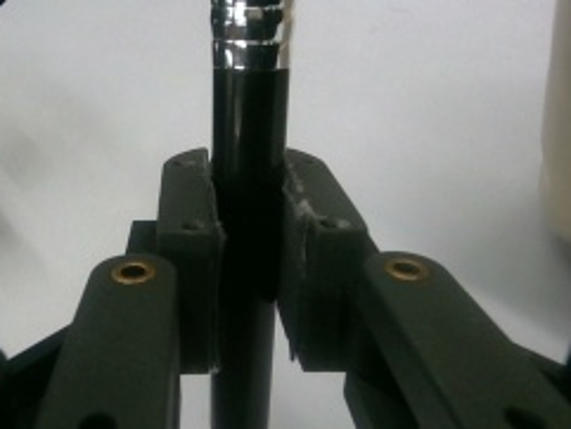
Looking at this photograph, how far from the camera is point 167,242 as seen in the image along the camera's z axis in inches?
3.07

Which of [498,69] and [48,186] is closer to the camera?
[498,69]

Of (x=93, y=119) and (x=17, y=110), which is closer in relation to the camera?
(x=93, y=119)

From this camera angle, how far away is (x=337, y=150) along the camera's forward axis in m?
0.241

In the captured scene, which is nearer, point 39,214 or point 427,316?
point 427,316

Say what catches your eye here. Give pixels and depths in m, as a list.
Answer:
- makeup brush (249,77): 0.088 m

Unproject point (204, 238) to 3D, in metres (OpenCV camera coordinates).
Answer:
(-0.013, 0.004, 0.079)

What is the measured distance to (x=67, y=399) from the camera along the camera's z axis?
0.050 meters

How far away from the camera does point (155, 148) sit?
0.283 meters

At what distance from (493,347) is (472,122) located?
17.7 centimetres

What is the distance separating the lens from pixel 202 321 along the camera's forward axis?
0.082 metres

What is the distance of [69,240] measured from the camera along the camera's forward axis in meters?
0.267

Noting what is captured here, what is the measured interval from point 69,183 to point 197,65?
10.5cm

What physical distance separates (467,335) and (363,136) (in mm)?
181

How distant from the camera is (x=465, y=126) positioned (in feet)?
0.741

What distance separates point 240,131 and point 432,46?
0.191 metres

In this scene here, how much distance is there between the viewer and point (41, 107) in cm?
34.3

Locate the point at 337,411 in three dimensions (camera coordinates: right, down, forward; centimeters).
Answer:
(1.7, 6.8, 18.3)
